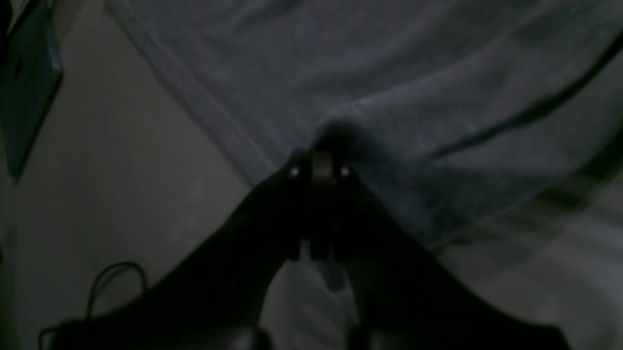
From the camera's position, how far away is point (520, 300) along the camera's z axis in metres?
0.13

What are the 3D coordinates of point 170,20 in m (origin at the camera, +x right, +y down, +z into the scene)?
(-0.137, -0.147, 0.246)

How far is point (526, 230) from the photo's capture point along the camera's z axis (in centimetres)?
13.3

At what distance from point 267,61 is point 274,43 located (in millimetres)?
14

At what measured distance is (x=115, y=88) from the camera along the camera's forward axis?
0.28m

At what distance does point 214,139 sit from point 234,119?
0.03m

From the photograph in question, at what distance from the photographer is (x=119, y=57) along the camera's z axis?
28.3 centimetres

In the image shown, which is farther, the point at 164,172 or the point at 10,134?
the point at 10,134

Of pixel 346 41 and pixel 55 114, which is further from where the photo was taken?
pixel 55 114

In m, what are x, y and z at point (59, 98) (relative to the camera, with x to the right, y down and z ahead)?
(-0.345, -0.106, 0.349)

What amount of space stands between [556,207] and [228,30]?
251 millimetres

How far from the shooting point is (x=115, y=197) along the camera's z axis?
0.908 ft

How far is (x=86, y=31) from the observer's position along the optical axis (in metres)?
0.32

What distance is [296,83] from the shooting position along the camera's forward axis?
0.623 feet

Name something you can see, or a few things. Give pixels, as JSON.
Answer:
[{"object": "fabric", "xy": [390, 96]}]

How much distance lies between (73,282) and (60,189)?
120 mm

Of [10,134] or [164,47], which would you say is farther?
[10,134]

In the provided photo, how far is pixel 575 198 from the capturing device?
12.5 centimetres
